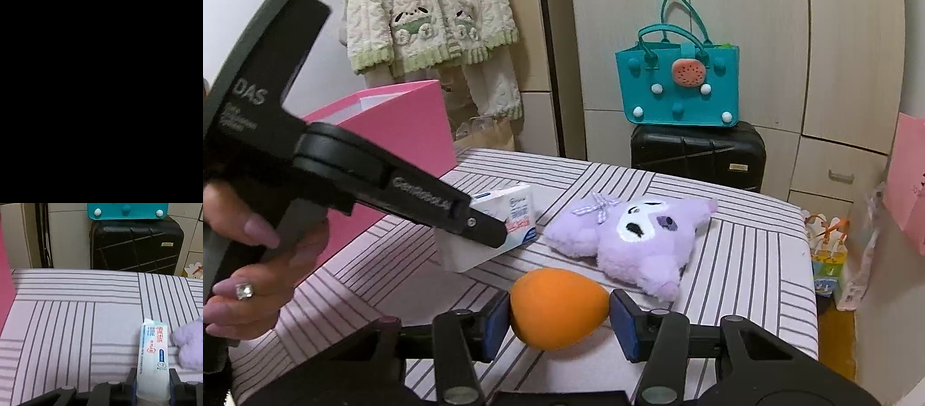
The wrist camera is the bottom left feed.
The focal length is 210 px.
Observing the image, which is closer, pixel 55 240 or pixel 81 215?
pixel 81 215

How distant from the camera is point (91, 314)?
23.9 cm

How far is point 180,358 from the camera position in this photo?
0.596 feet

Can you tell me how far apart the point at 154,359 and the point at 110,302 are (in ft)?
0.388

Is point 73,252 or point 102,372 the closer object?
point 102,372

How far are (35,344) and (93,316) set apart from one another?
0.232 ft

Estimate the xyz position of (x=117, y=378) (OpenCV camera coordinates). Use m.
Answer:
(0.013, 0.066, 0.182)

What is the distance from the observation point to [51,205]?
0.860 m

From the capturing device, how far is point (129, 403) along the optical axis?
0.098 meters

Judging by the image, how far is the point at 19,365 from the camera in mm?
190

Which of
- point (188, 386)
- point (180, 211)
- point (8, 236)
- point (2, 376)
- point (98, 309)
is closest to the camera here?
point (188, 386)

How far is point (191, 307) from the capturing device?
25.1cm

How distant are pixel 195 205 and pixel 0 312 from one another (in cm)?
96.0

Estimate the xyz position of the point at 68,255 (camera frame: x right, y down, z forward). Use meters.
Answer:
(-0.172, -0.242, 1.045)

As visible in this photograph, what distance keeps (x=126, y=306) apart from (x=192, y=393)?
160 mm

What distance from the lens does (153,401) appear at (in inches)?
4.74

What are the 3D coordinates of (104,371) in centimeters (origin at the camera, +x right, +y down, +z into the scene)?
(0.1, 6.1, 18.8)

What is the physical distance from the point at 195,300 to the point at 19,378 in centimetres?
22.9

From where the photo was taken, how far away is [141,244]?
2.500 feet

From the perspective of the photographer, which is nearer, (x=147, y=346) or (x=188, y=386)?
(x=188, y=386)

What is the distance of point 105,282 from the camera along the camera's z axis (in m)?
0.281

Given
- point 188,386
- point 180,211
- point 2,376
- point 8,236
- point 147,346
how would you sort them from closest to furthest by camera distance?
1. point 188,386
2. point 147,346
3. point 2,376
4. point 180,211
5. point 8,236

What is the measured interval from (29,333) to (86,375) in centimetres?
7.8
